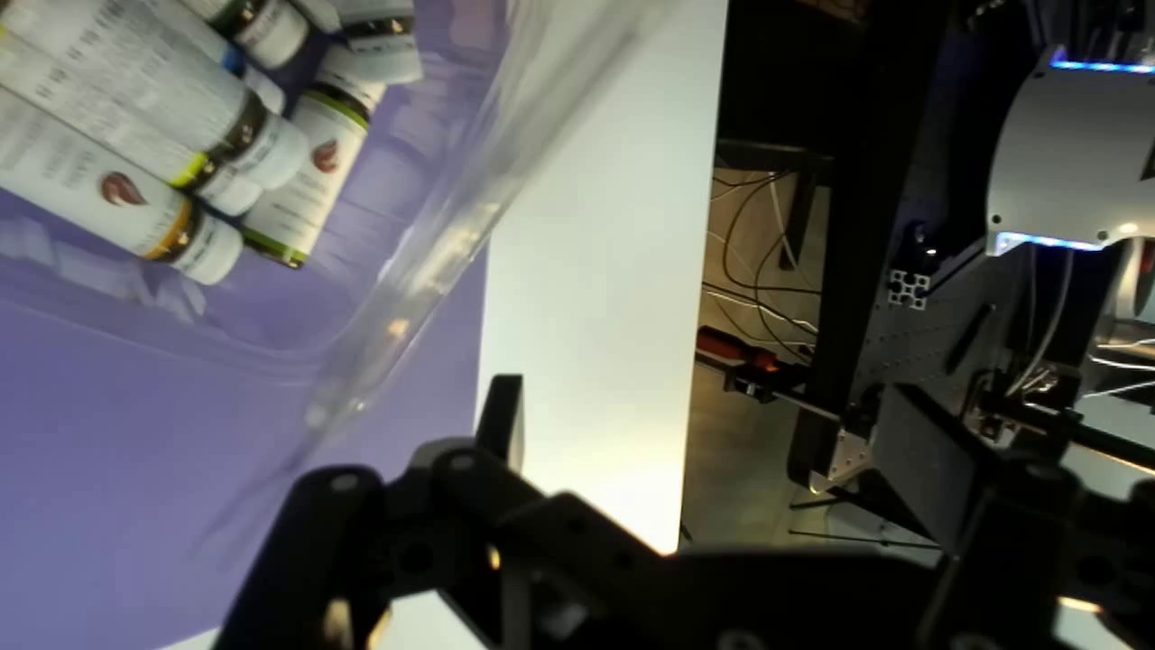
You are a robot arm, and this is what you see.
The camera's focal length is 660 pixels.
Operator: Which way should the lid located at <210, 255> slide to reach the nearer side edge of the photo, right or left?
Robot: left
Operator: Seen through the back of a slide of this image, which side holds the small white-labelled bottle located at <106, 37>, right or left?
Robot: right
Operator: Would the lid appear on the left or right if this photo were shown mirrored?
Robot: right
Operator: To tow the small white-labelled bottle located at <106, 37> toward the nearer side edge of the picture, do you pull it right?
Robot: no
